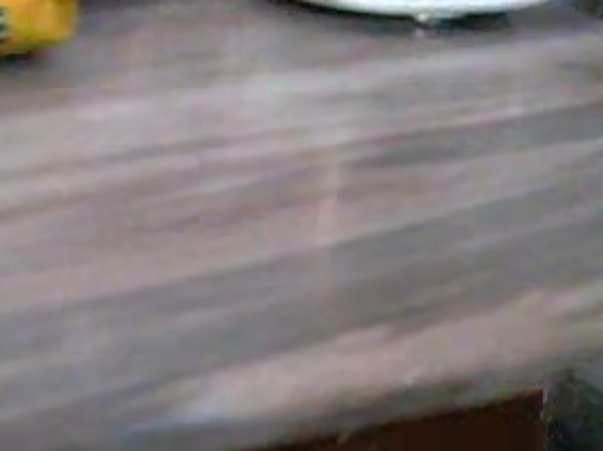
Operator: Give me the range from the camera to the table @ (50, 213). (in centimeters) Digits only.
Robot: 35.3
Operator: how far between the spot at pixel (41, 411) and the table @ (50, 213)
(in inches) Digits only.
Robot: 5.1
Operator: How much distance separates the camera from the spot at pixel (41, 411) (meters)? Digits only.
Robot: 0.239
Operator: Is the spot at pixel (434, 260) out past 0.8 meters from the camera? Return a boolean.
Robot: False
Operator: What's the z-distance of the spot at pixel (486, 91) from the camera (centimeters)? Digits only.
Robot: 52.0
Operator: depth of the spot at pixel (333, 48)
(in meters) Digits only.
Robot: 0.593
